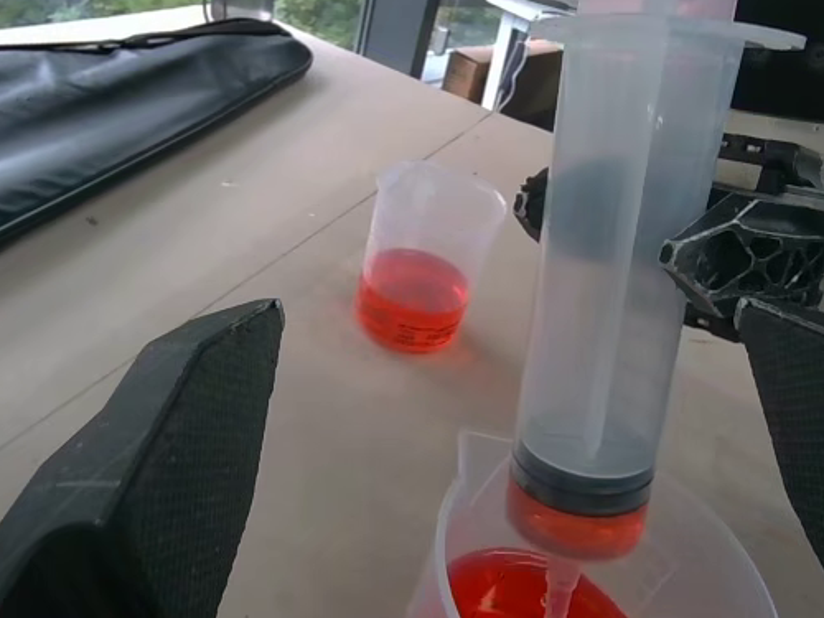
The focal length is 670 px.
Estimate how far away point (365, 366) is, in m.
0.356
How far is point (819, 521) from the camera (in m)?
0.079
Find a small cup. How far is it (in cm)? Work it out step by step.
Pixel: (439, 216)
Edge pixels: (391, 349), (450, 172)
Size in pixels = sqrt((450 - 391)^2 + (349 - 172)^2) = 187 px
Physical size: about 11.2 cm
Distance from the camera = focal length * physical size / size in pixels = 670 * 11.2 / 187 = 40.1 cm
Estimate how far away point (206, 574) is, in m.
0.071
